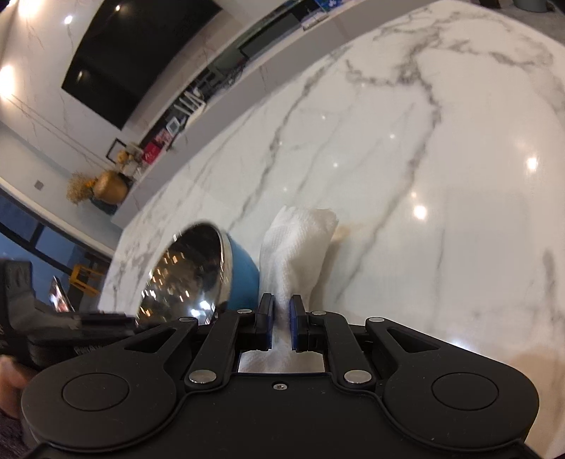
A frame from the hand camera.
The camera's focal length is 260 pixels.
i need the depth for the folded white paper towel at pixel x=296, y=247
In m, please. 0.145 meters
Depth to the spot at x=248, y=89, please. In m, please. 1.274 meters
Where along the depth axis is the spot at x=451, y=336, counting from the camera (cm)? 11.0 centimeters
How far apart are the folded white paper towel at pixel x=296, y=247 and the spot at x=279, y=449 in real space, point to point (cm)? 11.5 centimeters
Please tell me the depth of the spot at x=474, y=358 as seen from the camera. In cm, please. 5.3 centimeters
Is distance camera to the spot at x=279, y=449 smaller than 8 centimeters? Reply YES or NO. YES
